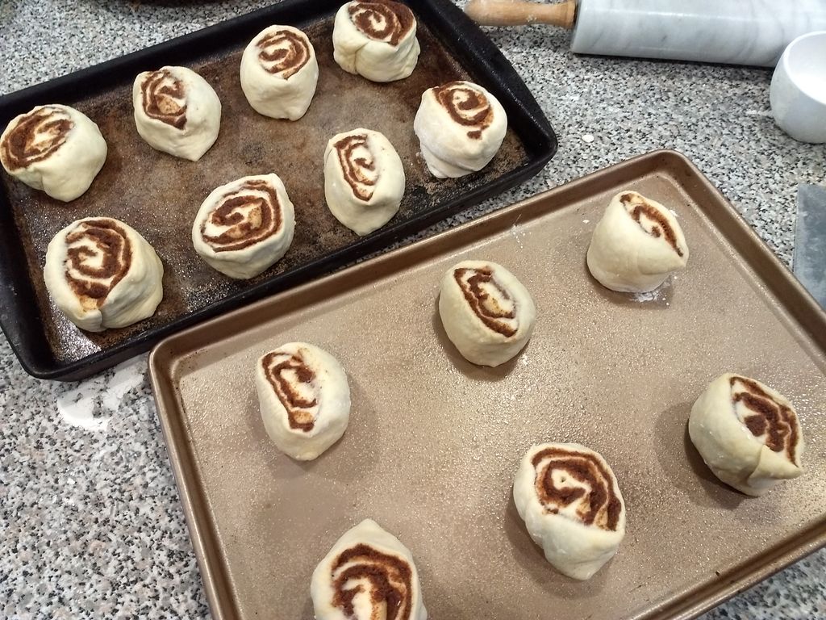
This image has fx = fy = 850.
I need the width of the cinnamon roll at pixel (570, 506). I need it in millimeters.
About 51 mm
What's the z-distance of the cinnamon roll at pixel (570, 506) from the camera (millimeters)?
About 428 mm
